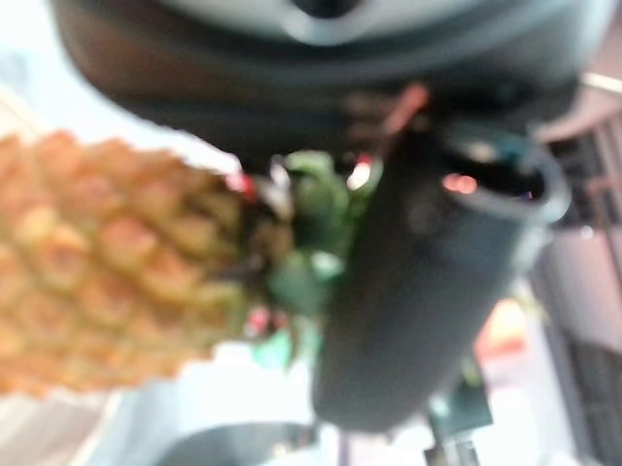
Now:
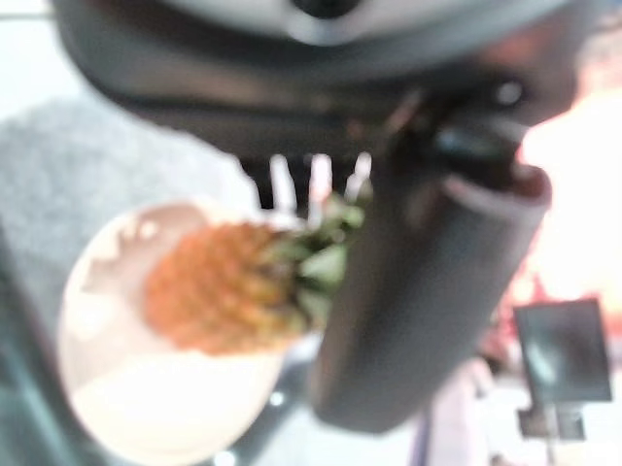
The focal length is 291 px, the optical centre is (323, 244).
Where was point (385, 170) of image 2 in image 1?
on the gripper
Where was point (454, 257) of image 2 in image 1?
on the gripper
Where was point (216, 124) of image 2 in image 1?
on the gripper
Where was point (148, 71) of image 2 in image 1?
on the gripper
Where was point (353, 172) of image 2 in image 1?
moved
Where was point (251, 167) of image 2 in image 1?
on the gripper
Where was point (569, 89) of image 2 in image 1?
on the gripper
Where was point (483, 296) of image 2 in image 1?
on the gripper
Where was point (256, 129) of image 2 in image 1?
on the gripper
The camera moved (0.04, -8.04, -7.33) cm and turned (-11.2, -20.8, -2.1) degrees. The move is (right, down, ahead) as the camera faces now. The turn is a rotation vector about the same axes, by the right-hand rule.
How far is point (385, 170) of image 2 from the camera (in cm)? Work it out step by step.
In image 1: it moves with the camera, so can't triangulate
Depth by eye ~ 6.1 cm
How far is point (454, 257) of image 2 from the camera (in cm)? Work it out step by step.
In image 1: it moves with the camera, so can't triangulate
Depth by eye ~ 5.1 cm
